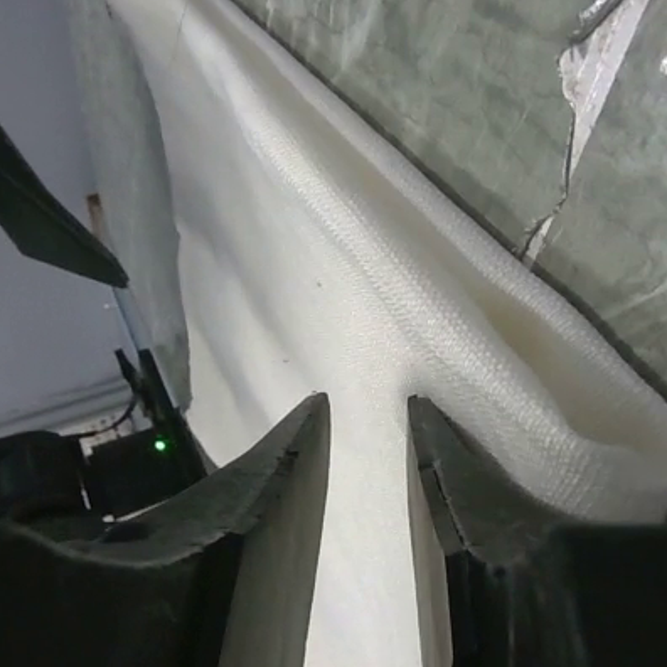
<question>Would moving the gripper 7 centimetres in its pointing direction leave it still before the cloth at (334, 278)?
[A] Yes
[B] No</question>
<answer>[B]</answer>
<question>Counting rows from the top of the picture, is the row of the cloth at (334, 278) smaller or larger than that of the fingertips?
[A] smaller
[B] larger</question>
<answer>[A]</answer>
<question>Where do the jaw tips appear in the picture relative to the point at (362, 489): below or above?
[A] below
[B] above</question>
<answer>[B]</answer>
